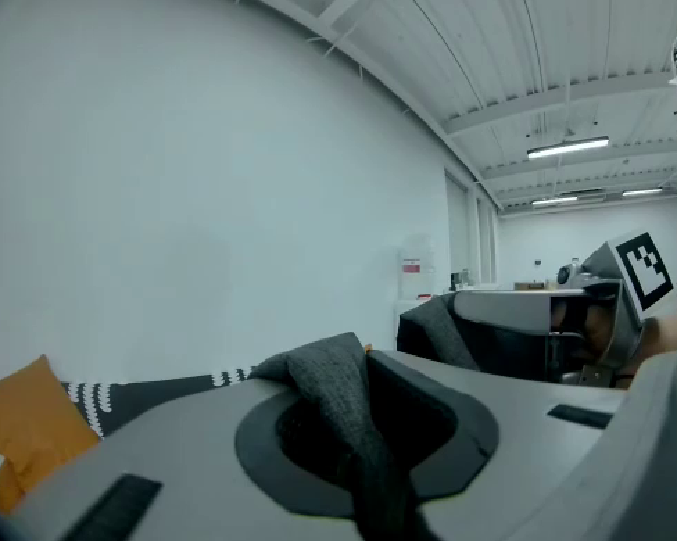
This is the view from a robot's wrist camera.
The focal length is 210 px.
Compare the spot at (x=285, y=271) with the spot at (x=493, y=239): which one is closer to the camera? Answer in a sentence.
Looking at the spot at (x=285, y=271) and the spot at (x=493, y=239), the camera sits closer to the spot at (x=285, y=271).
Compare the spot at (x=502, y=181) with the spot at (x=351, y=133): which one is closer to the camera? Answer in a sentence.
Looking at the spot at (x=502, y=181) and the spot at (x=351, y=133), the camera sits closer to the spot at (x=351, y=133).
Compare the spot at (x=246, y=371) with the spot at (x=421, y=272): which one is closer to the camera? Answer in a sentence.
Looking at the spot at (x=246, y=371) and the spot at (x=421, y=272), the camera sits closer to the spot at (x=246, y=371).
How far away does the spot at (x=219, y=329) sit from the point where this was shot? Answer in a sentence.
Judging by eye, the spot at (x=219, y=329) is 0.87 meters from the camera.
